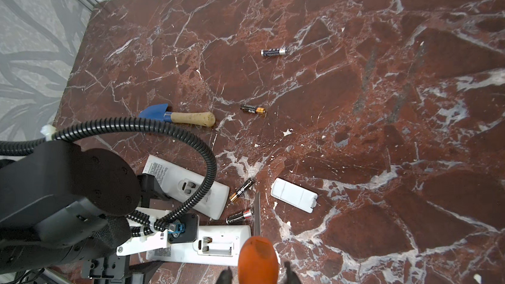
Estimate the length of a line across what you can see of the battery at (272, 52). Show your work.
True size ≈ 4.2 cm
Edge pixels: (261, 53), (286, 51)
Apparent size = √((286 − 261)² + (53 − 51)²) = 25 px
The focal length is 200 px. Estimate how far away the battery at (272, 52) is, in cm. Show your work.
Depth = focal length × true size ÷ apparent size = 200 × 4.2 ÷ 25 = 33.6 cm
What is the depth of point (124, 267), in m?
0.236
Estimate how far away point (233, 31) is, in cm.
38.6
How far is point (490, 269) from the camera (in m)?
0.189
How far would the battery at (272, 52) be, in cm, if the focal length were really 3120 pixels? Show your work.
Depth = focal length × true size ÷ apparent size = 3120 × 4.2 ÷ 25 = 524.2 cm
